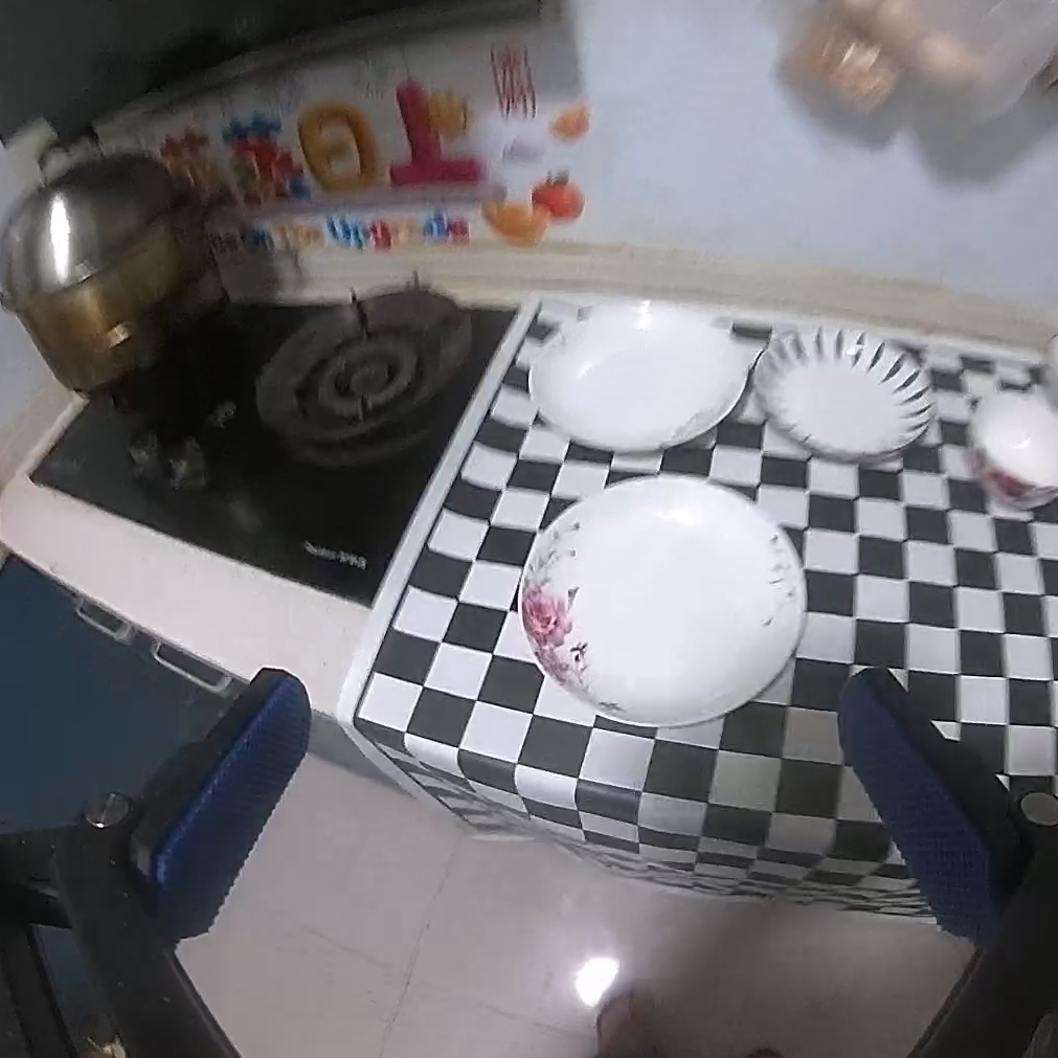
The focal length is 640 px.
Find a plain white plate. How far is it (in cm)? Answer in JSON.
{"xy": [636, 390], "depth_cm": 61.7}
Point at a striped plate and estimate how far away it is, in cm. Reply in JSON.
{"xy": [842, 396], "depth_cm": 57.6}
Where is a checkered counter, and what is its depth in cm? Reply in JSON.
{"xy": [935, 610], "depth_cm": 42.6}
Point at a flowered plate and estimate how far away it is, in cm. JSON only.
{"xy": [662, 600], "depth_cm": 46.8}
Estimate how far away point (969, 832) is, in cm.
6.6
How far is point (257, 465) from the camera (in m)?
0.615
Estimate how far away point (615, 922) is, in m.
0.902
